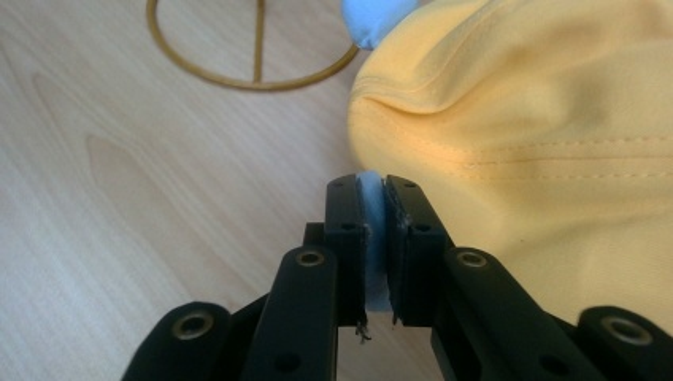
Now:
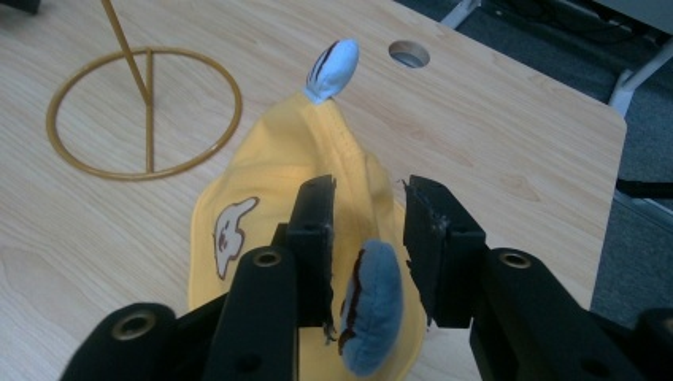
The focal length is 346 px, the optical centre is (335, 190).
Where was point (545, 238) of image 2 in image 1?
out of view
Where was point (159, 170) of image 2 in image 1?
[267, 82]
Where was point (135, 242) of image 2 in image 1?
[235, 158]
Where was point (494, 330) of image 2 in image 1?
on the gripper
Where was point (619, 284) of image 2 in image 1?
out of view
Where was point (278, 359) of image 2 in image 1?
on the gripper
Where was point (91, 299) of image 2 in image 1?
[181, 214]
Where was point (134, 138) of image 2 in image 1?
[240, 42]
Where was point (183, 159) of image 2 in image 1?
[295, 75]
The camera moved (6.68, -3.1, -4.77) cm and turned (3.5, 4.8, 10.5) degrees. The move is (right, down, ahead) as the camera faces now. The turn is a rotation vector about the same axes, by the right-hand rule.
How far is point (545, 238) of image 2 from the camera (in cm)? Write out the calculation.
Match in image 1: out of view, so can't triangulate
Depth ≈ 29.5 cm
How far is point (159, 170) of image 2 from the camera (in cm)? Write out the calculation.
Match in image 1: (267, 82)
Lens distortion: small
Corrected for the turn = (267, 82) rotated by (-3.5, -4.8, -10.5) degrees = (221, 119)
Parallax in x = 221 - 159 = 62 px
Pixels from centre = 221 - 335 = -114 px
Depth = (focal length * move right - pixels from centre * move ahead) / parallax = (346 * 6.68 - (-114) * (-4.77)) / 62 = (2311.28 - 543.78) / 62 = 1767.5 / 62 = 28.5 cm
